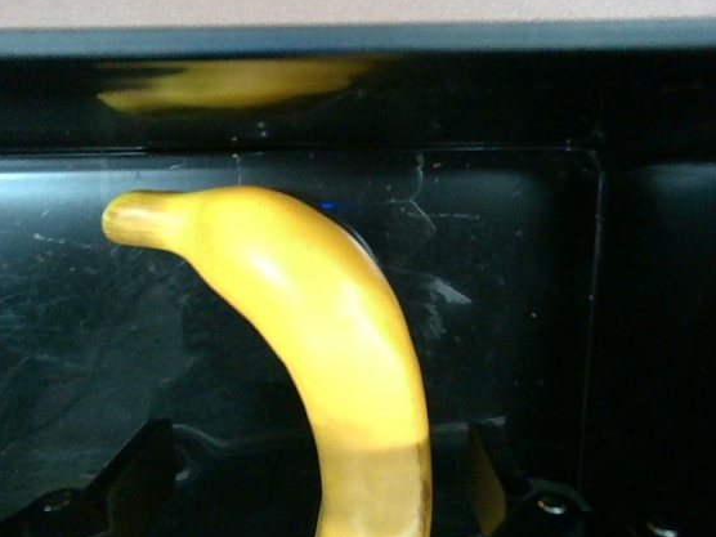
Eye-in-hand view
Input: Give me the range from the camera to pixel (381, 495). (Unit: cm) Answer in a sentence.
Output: It's roughly 13.6 cm from the lens.
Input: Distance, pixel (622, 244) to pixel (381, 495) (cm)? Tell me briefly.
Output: Around 10.5 cm, point to point.
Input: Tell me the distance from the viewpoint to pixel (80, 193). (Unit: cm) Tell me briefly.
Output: Roughly 16.2 cm from the viewpoint.
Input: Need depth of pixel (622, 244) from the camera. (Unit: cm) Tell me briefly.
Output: 15.7 cm from the camera.
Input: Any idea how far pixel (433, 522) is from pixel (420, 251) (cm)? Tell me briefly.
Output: About 10.2 cm, straight-line.
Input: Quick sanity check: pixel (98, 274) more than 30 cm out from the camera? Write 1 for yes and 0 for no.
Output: 0
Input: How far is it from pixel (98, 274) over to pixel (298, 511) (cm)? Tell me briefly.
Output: roughly 11.1 cm
